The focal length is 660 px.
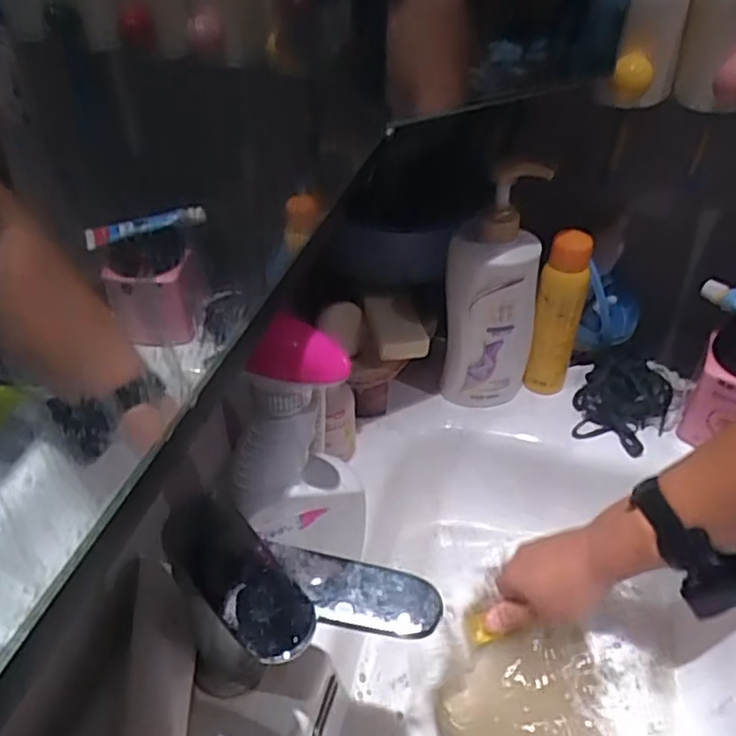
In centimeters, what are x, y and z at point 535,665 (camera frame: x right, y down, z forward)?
(14.9, 26.5, 58.4)

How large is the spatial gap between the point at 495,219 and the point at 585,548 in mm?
284

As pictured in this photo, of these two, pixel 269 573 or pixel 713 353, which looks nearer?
pixel 269 573

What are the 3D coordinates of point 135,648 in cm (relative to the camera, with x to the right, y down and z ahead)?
(-14.9, 18.0, 42.2)

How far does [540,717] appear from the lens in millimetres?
545

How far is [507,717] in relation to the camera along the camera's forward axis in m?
0.548

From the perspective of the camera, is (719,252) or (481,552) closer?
(481,552)

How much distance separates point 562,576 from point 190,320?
47.7 cm

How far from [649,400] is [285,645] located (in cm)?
46.9

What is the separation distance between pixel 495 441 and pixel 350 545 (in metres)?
0.200

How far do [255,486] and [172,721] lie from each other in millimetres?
162

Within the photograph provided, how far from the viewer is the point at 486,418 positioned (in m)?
0.678

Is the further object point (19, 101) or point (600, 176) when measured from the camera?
point (19, 101)

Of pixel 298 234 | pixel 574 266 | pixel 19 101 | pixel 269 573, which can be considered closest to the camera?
pixel 269 573

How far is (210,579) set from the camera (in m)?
0.349

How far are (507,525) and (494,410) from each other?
118mm

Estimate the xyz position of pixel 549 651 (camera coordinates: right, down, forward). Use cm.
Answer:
(16.4, 25.6, 59.1)

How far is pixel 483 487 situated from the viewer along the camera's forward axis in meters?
0.664

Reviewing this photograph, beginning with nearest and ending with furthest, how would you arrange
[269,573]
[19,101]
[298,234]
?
[269,573]
[298,234]
[19,101]

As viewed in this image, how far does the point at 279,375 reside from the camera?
361mm

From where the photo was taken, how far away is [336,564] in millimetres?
393

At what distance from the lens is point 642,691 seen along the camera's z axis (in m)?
0.553

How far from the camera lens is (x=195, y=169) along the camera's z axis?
33.86 inches
